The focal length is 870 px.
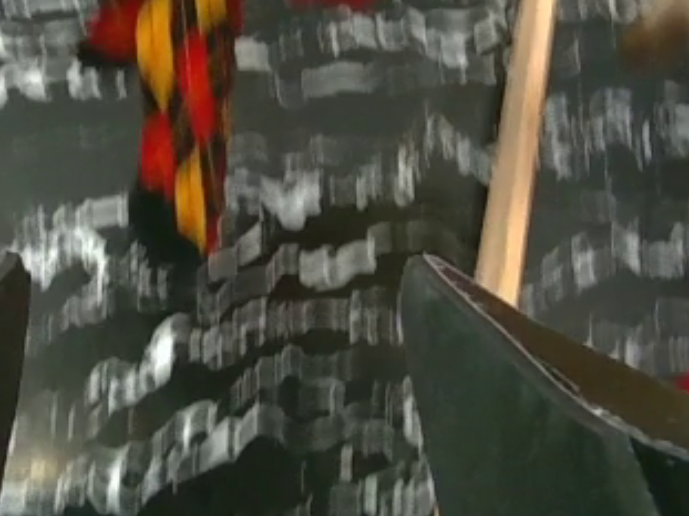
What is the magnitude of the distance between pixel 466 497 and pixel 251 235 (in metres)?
0.45

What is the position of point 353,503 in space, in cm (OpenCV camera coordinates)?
(0.3, 13.4, 49.8)

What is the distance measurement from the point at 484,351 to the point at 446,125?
54.5 cm

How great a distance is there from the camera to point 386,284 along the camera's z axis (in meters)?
0.57

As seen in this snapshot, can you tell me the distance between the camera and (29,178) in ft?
1.77

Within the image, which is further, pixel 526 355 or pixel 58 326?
pixel 58 326

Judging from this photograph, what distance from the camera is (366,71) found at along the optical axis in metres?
0.64

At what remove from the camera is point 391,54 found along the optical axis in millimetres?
659

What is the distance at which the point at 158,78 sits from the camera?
0.36 m

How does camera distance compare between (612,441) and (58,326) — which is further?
(58,326)

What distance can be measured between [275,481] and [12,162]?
25.9cm

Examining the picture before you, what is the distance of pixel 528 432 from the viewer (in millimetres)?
95

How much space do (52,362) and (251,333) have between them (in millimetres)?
119

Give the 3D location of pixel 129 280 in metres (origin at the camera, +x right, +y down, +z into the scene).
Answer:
(-0.132, 0.014, 0.524)

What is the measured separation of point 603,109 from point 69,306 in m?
0.42

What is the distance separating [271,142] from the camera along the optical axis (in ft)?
1.95

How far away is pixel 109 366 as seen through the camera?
0.50m

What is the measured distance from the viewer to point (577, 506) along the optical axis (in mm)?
83

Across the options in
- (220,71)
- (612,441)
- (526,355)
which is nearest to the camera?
(612,441)

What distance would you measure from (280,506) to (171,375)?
9.4 cm

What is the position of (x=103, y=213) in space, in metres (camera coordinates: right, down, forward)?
(-0.154, -0.028, 0.540)

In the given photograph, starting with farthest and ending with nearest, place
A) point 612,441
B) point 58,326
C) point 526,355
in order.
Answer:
point 58,326, point 526,355, point 612,441

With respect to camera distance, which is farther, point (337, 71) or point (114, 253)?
point (337, 71)
